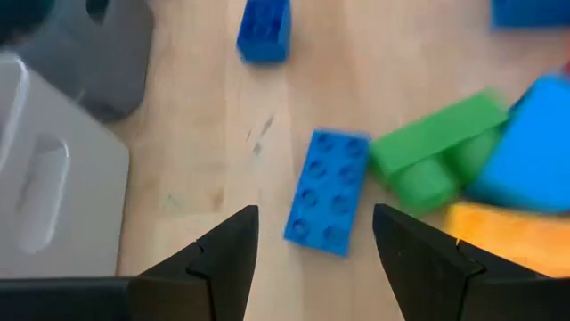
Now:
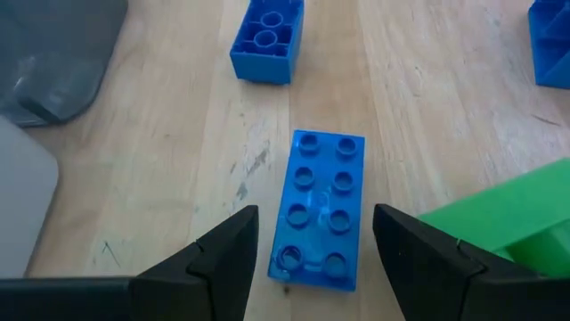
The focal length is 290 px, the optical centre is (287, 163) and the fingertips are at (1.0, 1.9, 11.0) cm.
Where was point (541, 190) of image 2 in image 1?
[468, 112]
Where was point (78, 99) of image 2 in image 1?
[132, 98]
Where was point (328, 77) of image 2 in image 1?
[316, 51]
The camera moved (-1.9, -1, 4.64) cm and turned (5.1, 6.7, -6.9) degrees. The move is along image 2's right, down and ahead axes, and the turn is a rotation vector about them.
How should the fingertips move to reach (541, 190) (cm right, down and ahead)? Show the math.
In image 1: (468, 112)
Lens distortion: small
Corrected for the turn = (468, 112) rotated by (-5.1, -6.7, 6.9) degrees = (426, 159)
Shift in x = 426 - 541 = -115 px
Pixels from centre = 426 - 287 = 139 px
Depth = (focal length × move right - pixels from centre × move ahead) / shift = (290 × (-1.9) - 139 × 4.64) / (-115) = (-551 - 644.96) / (-115) = -1195.96 / (-115) = 10.4 cm
Right of the camera ≈ 9.3 cm
Down from the camera ≈ 1.0 cm
From the fingertips = (right, down, depth) - fingertips = (9.3, 1.0, 10.4) - (1.0, 1.9, 11.0) = (8.3, -0.9, -0.6) cm
If I closed now, would that point be between the fingertips? no
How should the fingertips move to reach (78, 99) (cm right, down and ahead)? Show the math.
In image 1: (132, 98)
Lens distortion: small, but the shift is too small to rely on once the turn is undone
Depth by eye ≈ 16.1 cm
Right of the camera ≈ -11.8 cm
Down from the camera ≈ -3.6 cm
From the fingertips = (right, down, depth) - fingertips = (-11.8, -3.6, 16.1) - (1.0, 1.9, 11.0) = (-12.8, -5.5, 5.1) cm
If I closed now, would that point be between the fingertips? no
